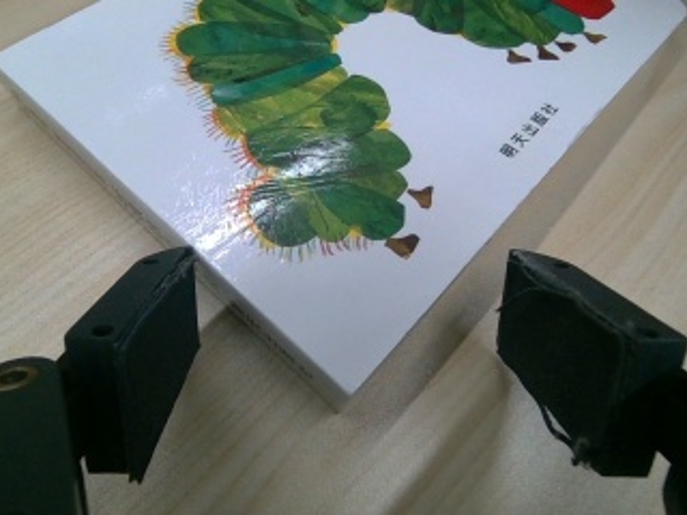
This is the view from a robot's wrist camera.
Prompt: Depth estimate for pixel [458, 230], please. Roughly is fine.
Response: about 10 cm

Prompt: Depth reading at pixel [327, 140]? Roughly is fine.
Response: about 10 cm

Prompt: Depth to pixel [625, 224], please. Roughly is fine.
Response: about 13 cm

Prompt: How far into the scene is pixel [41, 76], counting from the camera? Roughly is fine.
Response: about 10 cm

